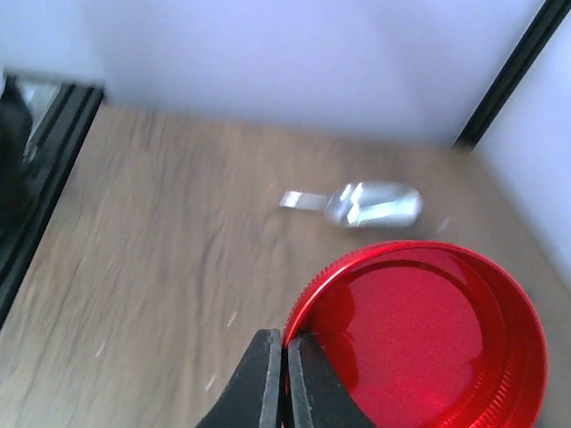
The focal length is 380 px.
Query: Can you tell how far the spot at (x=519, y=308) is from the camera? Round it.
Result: Approximately 10 centimeters.
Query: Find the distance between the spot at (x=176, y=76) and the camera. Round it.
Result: Approximately 66 centimeters.
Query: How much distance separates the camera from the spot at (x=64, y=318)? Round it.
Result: Approximately 37 centimeters.
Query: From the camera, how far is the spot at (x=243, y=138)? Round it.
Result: Approximately 64 centimeters.
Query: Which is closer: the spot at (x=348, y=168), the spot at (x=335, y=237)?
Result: The spot at (x=335, y=237).
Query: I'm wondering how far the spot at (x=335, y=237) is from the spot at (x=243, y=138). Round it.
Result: Approximately 24 centimeters.
